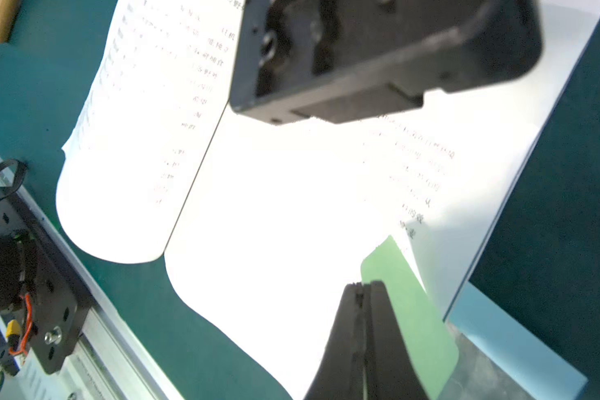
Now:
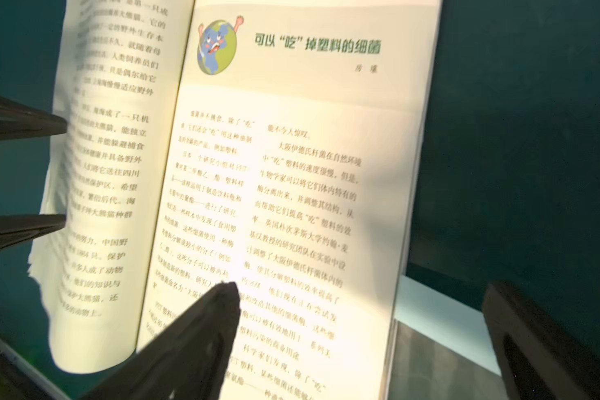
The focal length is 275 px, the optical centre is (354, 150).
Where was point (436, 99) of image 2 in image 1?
[560, 118]
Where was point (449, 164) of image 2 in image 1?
[553, 190]
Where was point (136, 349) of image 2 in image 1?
[164, 254]
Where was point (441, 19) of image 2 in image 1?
[594, 33]
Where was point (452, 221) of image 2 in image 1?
[537, 249]
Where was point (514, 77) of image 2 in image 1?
out of view
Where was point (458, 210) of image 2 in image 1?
[548, 239]
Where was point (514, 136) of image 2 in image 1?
out of view
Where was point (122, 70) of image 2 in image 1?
out of view
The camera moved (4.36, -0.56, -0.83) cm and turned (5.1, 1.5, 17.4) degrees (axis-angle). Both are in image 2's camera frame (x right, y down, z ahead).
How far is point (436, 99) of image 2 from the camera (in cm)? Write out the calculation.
In image 1: (560, 118)
Lens distortion: small
With the camera's turn undone = (560, 118) rotated by (-5.1, -1.5, -17.4) degrees = (531, 86)
Parallax in x = 531 − 436 = 95 px
Pixels from centre = 531 − 354 = 177 px
Depth = (focal length × move right − pixels from centre × move ahead) / parallax = (275 × 4.36 − 177 × (-0.83)) / 95 = (1199 − (-146.91)) / 95 = 1345.91 / 95 = 14.2 cm
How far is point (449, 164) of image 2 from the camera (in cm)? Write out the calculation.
In image 1: (553, 190)
Lens distortion: small
With the camera's turn undone = (553, 190) rotated by (-5.1, -1.5, -17.4) degrees = (550, 154)
Parallax in x = 550 − 449 = 101 px
Pixels from centre = 550 − 354 = 196 px
Depth = (focal length × move right − pixels from centre × move ahead) / parallax = (275 × 4.36 − 196 × (-0.83)) / 101 = (1199 − (-162.68)) / 101 = 1361.68 / 101 = 13.5 cm
